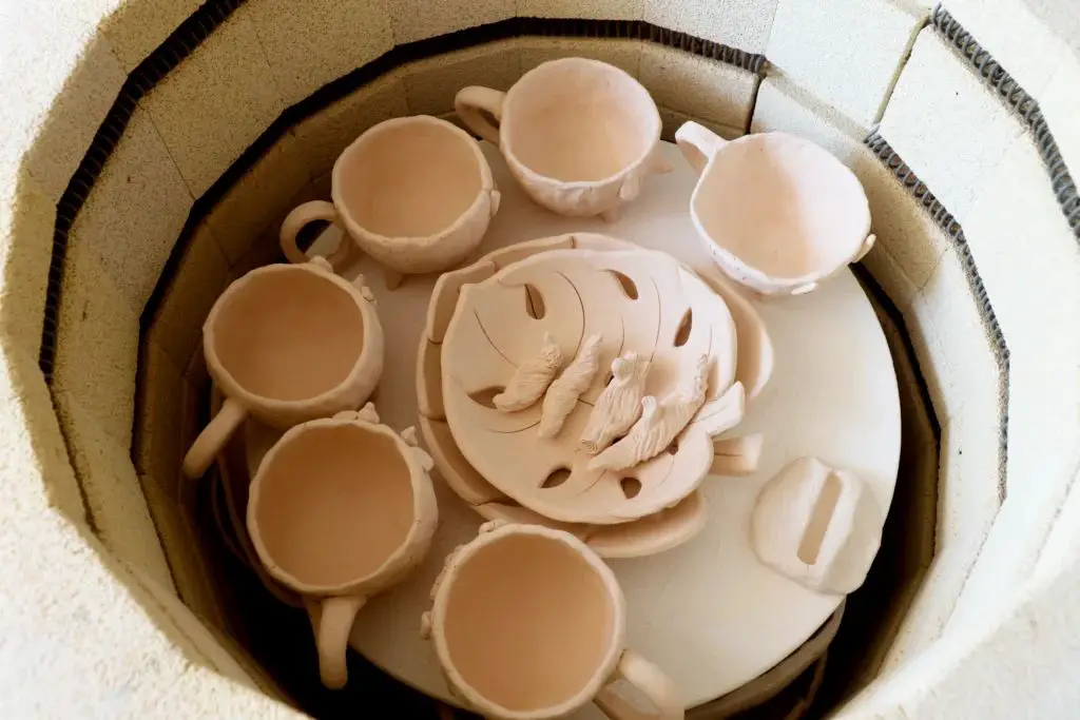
Q: Give me the depth of the surface at (1022, 176). Measure in centimeters. Number only.
A: 61.8
Q: what depth is the mug rim @ (749, 269) at
Measure in centimeters. Number only.
A: 67.3
Q: what depth is the unfired clay mug @ (341, 520) at
Measure in centimeters. Number only.
A: 65.6
Q: camera to the surface at (572, 392) distance pls
Measure in centimeters. Number only.
A: 65.8
